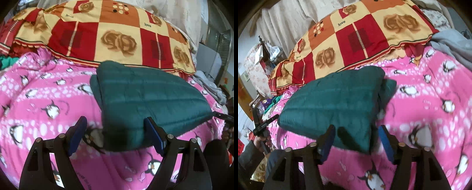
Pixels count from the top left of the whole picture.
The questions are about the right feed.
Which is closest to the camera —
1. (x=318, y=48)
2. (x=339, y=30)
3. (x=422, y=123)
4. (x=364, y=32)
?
(x=422, y=123)

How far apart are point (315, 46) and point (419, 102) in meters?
0.746

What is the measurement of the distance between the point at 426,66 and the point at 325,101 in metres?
0.356

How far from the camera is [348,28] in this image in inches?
16.26

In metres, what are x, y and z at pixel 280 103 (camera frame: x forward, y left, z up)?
(0.585, 0.661, 0.004)

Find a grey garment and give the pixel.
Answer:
(454, 44)

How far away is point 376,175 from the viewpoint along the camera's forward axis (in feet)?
0.353

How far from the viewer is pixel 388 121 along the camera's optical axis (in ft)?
0.549

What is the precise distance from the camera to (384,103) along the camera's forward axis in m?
0.199

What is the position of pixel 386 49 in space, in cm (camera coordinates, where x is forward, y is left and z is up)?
(36.8, -14.8, 26.4)

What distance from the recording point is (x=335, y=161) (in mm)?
153

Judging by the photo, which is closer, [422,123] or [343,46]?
[422,123]

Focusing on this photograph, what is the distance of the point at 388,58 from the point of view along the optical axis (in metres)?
0.380

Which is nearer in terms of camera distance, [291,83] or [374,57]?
[374,57]

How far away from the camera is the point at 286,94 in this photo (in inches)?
24.39

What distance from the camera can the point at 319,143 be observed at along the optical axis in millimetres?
76

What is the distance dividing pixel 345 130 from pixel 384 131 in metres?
0.062

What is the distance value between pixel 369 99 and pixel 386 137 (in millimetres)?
74
